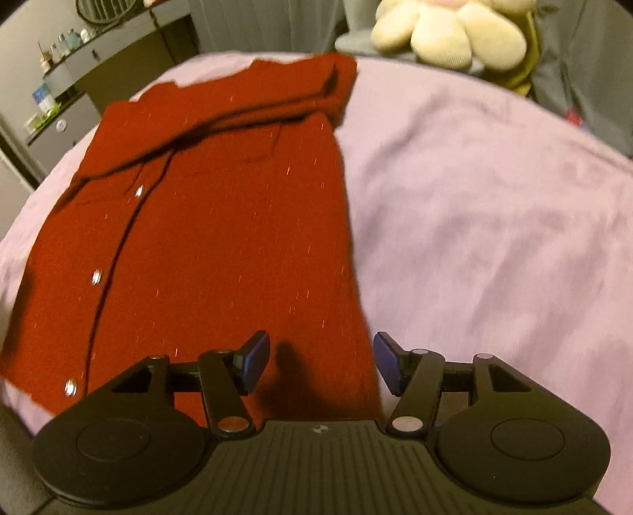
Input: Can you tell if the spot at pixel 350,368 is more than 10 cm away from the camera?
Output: Yep
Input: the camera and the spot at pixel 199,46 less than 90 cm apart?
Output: Nope
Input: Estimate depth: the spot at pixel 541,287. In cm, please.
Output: 17.8 cm
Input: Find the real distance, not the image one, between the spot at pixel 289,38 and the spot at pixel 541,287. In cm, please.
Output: 138.1 cm
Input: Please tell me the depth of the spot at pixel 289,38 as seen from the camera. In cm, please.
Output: 102.6 cm
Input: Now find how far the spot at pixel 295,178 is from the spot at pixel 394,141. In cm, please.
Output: 11.0 cm
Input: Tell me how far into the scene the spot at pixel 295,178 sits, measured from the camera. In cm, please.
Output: 23.3 cm
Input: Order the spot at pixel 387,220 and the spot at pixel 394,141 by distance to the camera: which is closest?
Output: The spot at pixel 387,220
